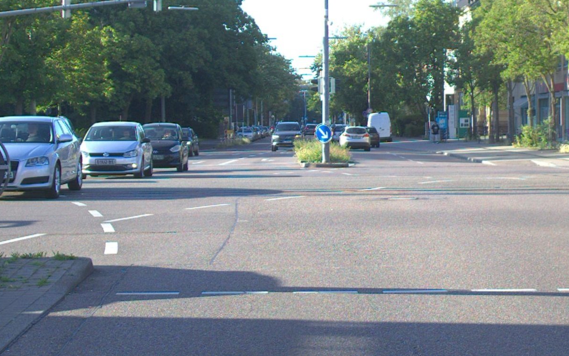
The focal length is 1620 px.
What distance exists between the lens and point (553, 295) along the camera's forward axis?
12587 millimetres

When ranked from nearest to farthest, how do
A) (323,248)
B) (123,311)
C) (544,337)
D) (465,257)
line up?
(544,337) < (123,311) < (465,257) < (323,248)

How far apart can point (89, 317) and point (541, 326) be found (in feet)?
10.5

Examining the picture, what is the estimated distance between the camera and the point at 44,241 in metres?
18.3

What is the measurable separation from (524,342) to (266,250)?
667 cm

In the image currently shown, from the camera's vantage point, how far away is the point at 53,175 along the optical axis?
92.2 ft

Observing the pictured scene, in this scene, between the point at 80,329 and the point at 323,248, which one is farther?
the point at 323,248

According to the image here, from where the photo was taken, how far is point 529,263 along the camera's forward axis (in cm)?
1479

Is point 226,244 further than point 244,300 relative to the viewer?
Yes

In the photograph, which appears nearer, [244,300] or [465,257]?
[244,300]

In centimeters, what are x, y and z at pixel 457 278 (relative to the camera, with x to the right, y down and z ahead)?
(147, 85, 1378)

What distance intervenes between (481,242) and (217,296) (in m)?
5.00

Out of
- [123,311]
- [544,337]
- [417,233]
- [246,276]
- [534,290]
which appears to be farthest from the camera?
[417,233]

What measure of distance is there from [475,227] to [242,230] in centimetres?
278

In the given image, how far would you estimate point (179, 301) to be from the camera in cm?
1248

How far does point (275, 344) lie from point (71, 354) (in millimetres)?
1279

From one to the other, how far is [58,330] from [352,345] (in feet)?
6.93

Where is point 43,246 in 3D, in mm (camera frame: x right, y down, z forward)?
(-2612, 738, 17777)

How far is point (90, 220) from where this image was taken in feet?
71.0

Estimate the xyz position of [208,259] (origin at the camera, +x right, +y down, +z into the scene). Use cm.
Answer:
(-74, 78, 1580)

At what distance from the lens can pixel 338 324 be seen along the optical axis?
11236 mm

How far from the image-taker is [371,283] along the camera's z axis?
13515 millimetres

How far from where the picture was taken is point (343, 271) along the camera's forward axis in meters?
14.6
